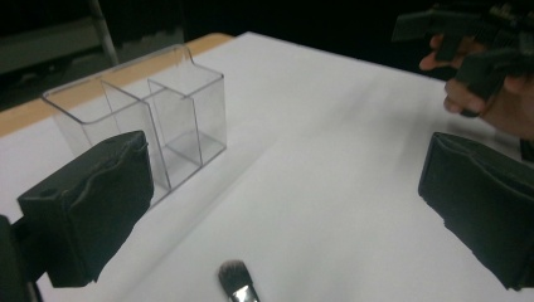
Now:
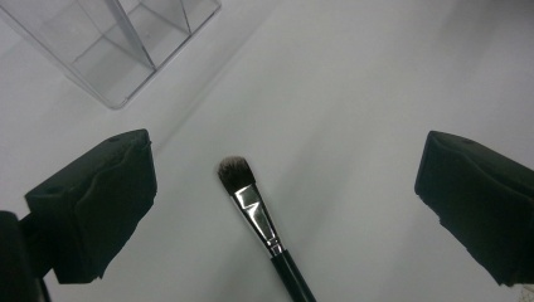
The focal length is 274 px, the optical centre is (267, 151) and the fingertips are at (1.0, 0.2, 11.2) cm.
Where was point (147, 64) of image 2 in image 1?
[166, 186]
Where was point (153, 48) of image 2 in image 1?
[171, 175]
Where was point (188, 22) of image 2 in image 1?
[201, 157]
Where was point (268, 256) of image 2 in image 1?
out of view
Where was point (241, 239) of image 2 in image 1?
out of view
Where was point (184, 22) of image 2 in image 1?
[198, 157]
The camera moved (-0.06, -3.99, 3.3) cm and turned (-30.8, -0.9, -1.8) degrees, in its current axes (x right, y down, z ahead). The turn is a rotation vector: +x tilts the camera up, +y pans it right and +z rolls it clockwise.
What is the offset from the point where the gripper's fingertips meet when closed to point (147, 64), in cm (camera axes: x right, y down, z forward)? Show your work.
In image 1: (166, 186)
Lens distortion: small
Corrected for the turn = (166, 186) rotated by (30.8, 0.9, 1.8) degrees = (164, 28)
Disparity in y = 28 - 64 = -36 px
Pixels from centre = 28 - 151 = -123 px
Depth = (focal length * move down - pixels from centre * move ahead) / disparity = (274 * (-3.99) - (-123) * 3.3) / (-36) = (-1093.26 - (-405.9)) / (-36) = -687.36 / (-36) = 19.1 cm
Right of the camera = (x - centre x) * depth / focal length = (147 - 267) * 19.1 / 274 = -8.4 cm
Down from the camera = (y - centre y) * depth / focal length = (64 - 151) * 19.1 / 274 = -6.1 cm
Offset = (right, down, depth) - fingertips = (-8.4, -6.1, 19.1) - (1.0, 0.2, 11.2) = (-9.4, -6.3, 7.9) cm
Would the fingertips close on that exact spot? no
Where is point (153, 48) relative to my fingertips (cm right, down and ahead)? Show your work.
In image 1: (171, 175)
Lens distortion: small
Corrected for the turn = (171, 175) rotated by (30.8, 0.9, 1.8) degrees = (167, 15)
Disparity in y = 15 - 48 = -33 px
Pixels from centre = 15 - 151 = -136 px
Depth = (focal length * move down - pixels from centre * move ahead) / disparity = (274 * (-3.99) - (-136) * 3.3) / (-33) = (-1093.26 - (-448.8)) / (-33) = -644.46 / (-33) = 19.5 cm
Right of the camera = (x - centre x) * depth / focal length = (153 - 267) * 19.5 / 274 = -8.1 cm
Down from the camera = (y - centre y) * depth / focal length = (48 - 151) * 19.5 / 274 = -7.3 cm
Offset = (right, down, depth) - fingertips = (-8.1, -7.3, 19.5) - (1.0, 0.2, 11.2) = (-9.1, -7.5, 8.3) cm
Would the fingertips close on that exact spot? no
